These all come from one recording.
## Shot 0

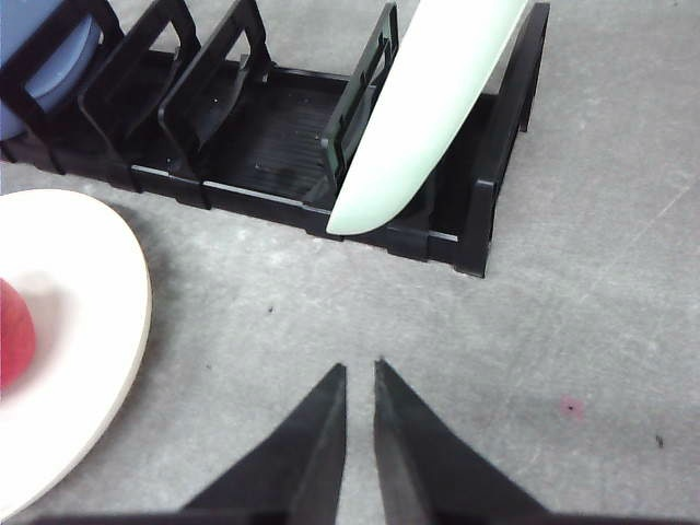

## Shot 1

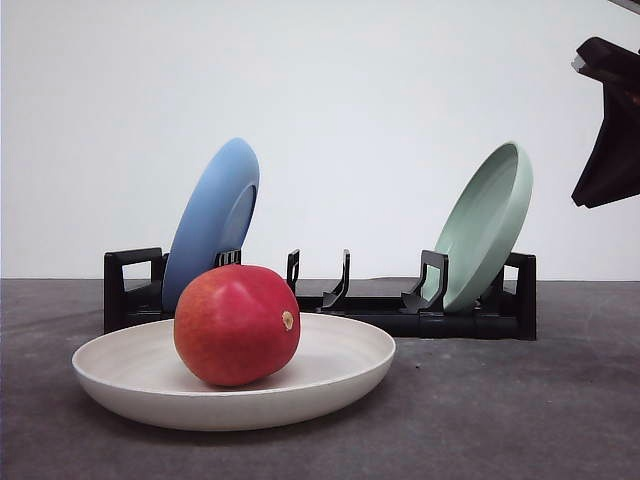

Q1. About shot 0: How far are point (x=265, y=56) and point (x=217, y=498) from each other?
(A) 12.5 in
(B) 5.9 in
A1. A

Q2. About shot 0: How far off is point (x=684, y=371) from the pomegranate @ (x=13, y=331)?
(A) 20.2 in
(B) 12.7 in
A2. B

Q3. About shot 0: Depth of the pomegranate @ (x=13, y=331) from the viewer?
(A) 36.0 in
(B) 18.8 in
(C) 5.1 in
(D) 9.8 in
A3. D

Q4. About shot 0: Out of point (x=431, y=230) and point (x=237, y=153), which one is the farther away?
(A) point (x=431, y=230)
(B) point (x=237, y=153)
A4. B

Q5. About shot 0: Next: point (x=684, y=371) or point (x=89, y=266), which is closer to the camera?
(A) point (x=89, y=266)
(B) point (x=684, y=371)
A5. B

